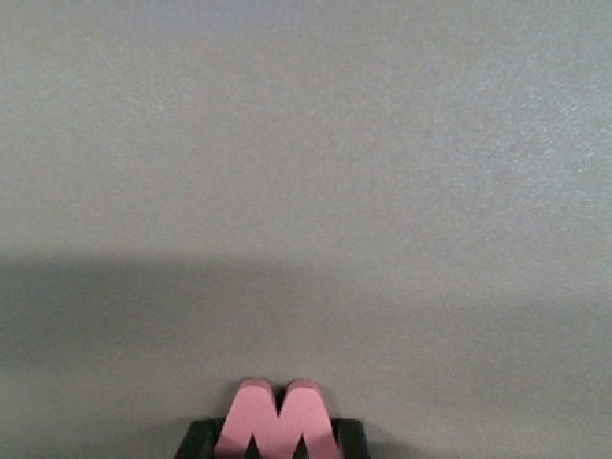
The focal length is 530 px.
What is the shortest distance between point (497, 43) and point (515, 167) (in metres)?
0.04

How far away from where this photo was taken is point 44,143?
6.31 inches

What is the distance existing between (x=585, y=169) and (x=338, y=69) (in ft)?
0.24

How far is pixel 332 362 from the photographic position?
0.504 feet

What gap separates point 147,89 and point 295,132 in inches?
1.79

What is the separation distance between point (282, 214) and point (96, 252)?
0.189 feet

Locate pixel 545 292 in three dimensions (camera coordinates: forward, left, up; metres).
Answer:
(0.148, -0.068, -0.018)

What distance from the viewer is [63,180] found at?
16.0 cm

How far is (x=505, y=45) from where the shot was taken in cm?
14.7

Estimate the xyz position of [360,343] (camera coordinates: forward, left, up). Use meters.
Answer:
(0.153, -0.016, -0.033)

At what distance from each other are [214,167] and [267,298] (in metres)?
0.04

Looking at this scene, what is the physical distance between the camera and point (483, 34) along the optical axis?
148 mm

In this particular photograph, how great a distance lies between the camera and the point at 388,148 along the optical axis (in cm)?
15.1

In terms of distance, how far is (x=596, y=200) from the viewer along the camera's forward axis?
146 mm

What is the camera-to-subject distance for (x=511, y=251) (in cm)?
14.8

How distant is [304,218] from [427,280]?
0.04 metres

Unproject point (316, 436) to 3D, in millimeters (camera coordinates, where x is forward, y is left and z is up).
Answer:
(145, -3, -57)

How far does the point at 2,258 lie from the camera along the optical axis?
16.3 cm
